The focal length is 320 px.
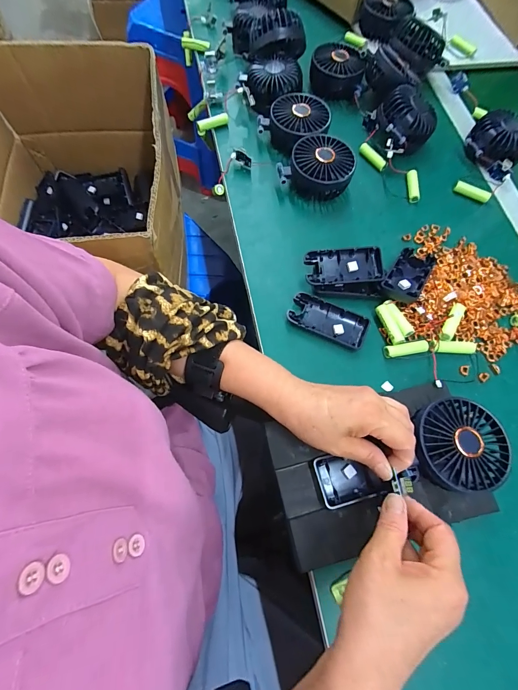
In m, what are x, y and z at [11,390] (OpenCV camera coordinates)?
(-0.126, 0.023, 0.162)

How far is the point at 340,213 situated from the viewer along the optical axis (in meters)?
0.456

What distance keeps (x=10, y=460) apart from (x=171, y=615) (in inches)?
6.32

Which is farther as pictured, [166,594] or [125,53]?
[125,53]

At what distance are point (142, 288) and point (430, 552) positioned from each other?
0.307m

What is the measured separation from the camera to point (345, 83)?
1.658 ft

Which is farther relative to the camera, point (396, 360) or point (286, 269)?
point (286, 269)

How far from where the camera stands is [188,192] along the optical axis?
1322 mm

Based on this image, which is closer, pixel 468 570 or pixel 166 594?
pixel 166 594

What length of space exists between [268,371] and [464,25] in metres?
0.867

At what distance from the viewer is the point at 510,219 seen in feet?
1.517

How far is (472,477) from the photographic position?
28.6 centimetres

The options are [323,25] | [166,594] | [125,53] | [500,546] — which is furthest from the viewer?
[323,25]

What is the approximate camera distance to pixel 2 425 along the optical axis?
0.507 ft

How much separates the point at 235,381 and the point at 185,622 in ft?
0.607

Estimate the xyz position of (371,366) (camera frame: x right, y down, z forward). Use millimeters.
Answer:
(132, 26, 374)

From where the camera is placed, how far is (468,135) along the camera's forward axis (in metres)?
0.499

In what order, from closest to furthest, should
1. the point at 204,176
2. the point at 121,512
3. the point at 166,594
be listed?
1. the point at 121,512
2. the point at 166,594
3. the point at 204,176

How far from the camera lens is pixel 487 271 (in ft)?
1.376

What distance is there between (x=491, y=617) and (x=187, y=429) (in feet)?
1.266

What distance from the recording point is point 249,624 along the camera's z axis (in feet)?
1.498

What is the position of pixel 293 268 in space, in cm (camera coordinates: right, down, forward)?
(4.5, -10.0, 41.3)

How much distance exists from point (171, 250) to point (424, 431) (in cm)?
36.2
